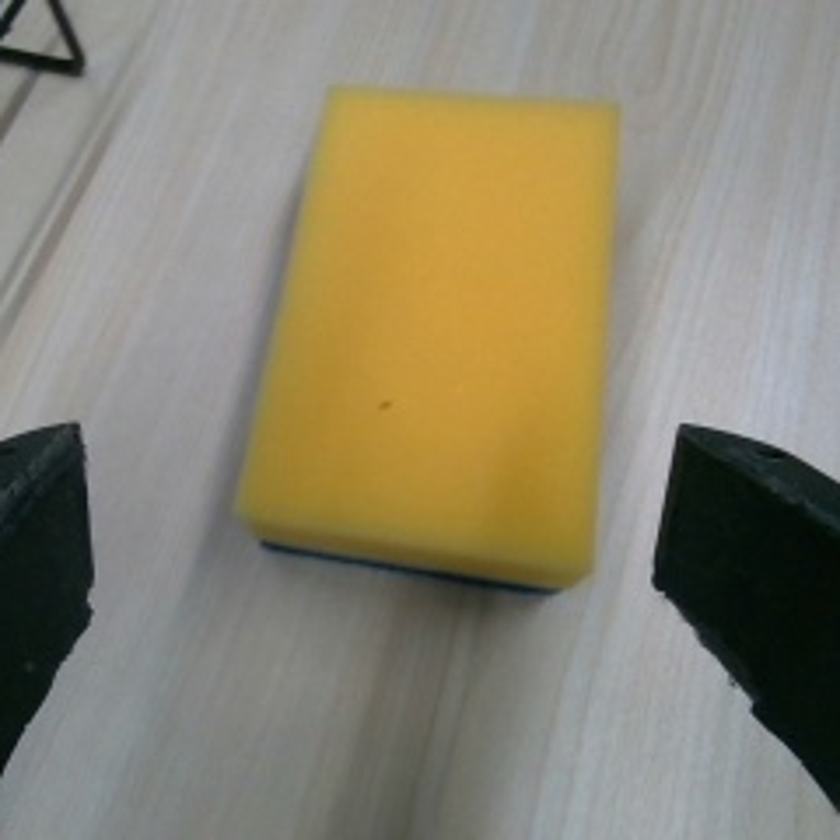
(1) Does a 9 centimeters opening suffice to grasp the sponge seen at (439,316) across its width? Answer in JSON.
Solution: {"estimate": true}
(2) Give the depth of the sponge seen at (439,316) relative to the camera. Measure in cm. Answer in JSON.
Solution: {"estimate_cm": 15.9}
